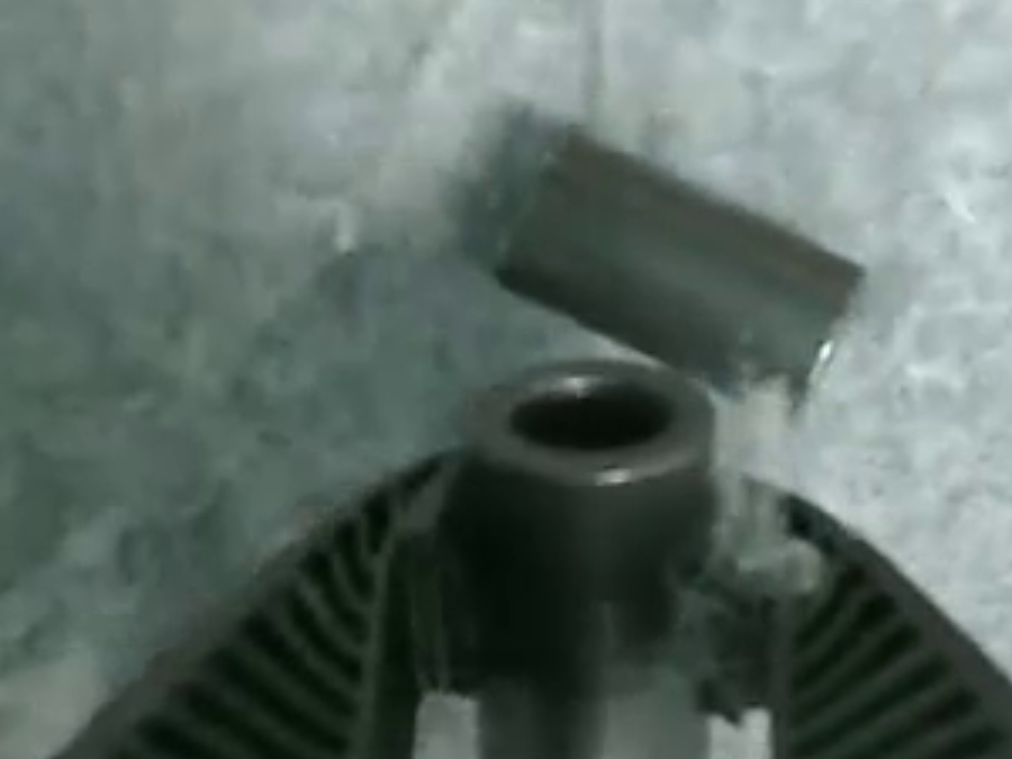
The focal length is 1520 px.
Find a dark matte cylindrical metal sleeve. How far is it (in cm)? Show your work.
Location: (619, 247)
Endpoints: (523, 201), (833, 345)
Span in the image = sqrt((833 - 523)**2 + (345 - 201)**2) = 342 px
Actual span ~ 3.3 cm
Distance from the camera = focal length * actual span / span in the image = 1520 * 3.3 / 342 = 14.7 cm
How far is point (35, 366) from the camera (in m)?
0.156
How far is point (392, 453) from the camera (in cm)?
15.3
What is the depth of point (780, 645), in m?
0.101
